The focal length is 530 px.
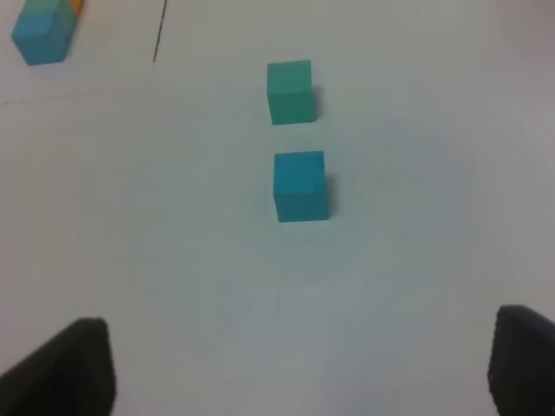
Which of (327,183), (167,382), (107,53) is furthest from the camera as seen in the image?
(107,53)

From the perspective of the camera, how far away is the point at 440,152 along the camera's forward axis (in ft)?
1.433

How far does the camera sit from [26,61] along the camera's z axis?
523 millimetres

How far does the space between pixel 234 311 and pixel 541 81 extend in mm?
347

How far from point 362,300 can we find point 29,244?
248 mm

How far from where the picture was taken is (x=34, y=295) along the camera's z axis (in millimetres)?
371

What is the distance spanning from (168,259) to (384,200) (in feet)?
0.560

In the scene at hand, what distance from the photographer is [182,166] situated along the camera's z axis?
44.4cm

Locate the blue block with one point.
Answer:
(301,185)

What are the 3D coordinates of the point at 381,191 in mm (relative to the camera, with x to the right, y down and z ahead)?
(81, -14, 417)

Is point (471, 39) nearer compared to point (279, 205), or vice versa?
point (279, 205)

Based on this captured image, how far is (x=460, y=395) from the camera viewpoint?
1.058 feet

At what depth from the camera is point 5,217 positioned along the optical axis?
412mm

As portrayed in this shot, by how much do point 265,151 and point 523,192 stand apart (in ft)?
0.677

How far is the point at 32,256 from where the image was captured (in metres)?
0.391

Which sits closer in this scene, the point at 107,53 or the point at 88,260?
the point at 88,260

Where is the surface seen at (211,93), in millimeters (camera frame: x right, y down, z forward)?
(-64, -109, 498)

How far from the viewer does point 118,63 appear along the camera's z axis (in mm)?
527

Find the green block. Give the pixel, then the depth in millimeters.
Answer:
(290, 91), 437 millimeters
